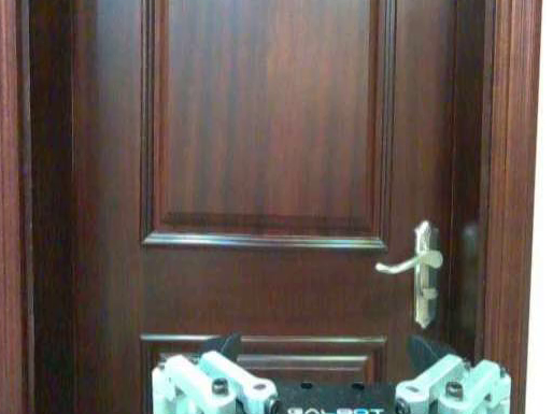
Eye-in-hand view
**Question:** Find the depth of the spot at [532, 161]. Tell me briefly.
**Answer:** The estimated depth of the spot at [532, 161] from the camera is 49.2cm.

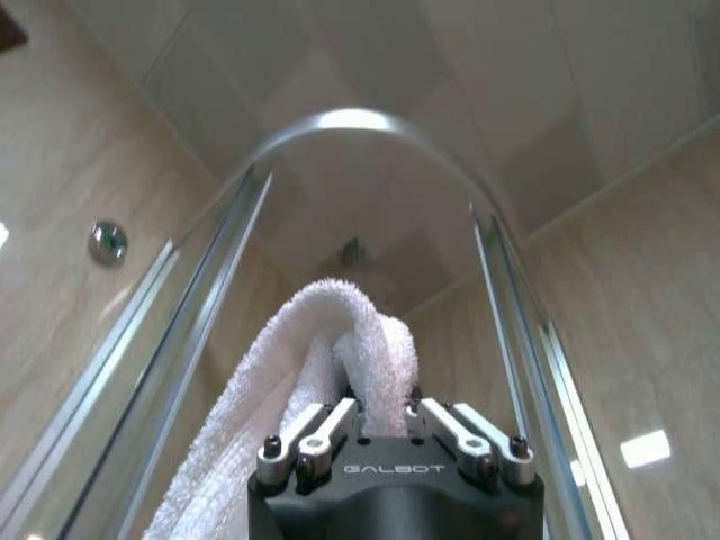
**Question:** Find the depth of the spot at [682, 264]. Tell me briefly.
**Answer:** The estimated depth of the spot at [682, 264] from the camera is 97.8cm.

